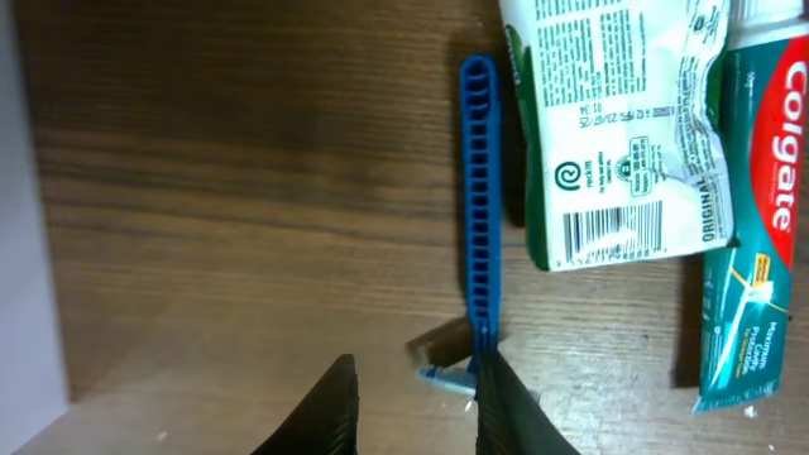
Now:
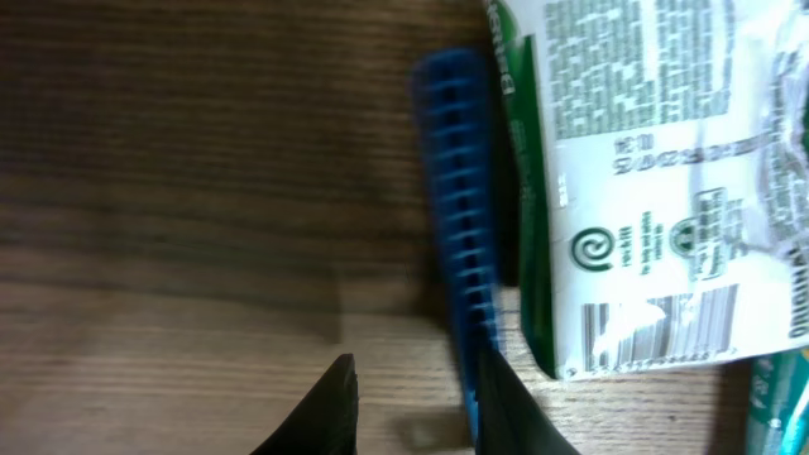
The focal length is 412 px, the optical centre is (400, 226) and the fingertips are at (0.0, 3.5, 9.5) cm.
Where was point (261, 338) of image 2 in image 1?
[341, 261]
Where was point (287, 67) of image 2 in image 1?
[370, 69]
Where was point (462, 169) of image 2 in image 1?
[480, 135]
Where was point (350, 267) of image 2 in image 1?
[406, 207]
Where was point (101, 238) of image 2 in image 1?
[239, 185]
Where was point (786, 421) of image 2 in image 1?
[724, 327]
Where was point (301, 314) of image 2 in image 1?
[370, 242]
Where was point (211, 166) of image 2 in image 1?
[318, 135]
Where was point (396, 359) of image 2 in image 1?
[437, 280]
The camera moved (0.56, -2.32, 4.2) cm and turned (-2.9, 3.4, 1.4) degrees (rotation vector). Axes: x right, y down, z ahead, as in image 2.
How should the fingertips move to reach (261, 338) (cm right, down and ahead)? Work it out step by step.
Match in image 1: (341, 261)
Lens distortion: small
Corrected for the turn = (341, 261) rotated by (2.9, -3.4, -1.4) degrees = (317, 242)
Shift in y = 242 - 338 = -96 px
Pixels from centre = 242 - 226 = 16 px
Depth = (focal length × move down - pixels from centre × move ahead) / shift = (412 × (-2.32) - 16 × 4.2) / (-96) = (-955.84 - 67.2) / (-96) = -1023.04 / (-96) = 10.7 cm
Right of the camera = (x - centre x) × depth / focal length = (261 - 400) × 10.7 / 412 = -3.6 cm
Down from the camera = (y - centre y) × depth / focal length = (338 - 226) × 10.7 / 412 = 2.9 cm
From the fingertips = (right, down, depth) - fingertips = (-3.6, 2.9, 10.7) - (0.0, 3.5, 9.5) = (-3.6, -0.6, 1.2) cm
Would the fingertips close on that exact spot? maybe
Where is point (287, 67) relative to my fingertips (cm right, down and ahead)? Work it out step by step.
Match in image 1: (370, 69)
Lens distortion: small
Corrected for the turn = (370, 69) rotated by (2.9, -3.4, -1.4) degrees = (340, 45)
Shift in x = 340 - 287 = 53 px
Pixels from centre = 340 - 400 = -60 px
Depth = (focal length × move right - pixels from centre × move ahead) / shift = (412 × 0.56 - (-60) × 4.2) / 53 = (230.72 - (-252)) / 53 = 482.72 / 53 = 9.1 cm
Right of the camera = (x - centre x) × depth / focal length = (287 - 400) × 9.1 / 412 = -2.5 cm
Down from the camera = (y - centre y) × depth / focal length = (67 - 226) × 9.1 / 412 = -3.5 cm
From the fingertips = (right, down, depth) - fingertips = (-2.5, -3.5, 9.1) - (0.0, 3.5, 9.5) = (-2.5, -7.0, -0.4) cm
Would the fingertips close on that exact spot? no
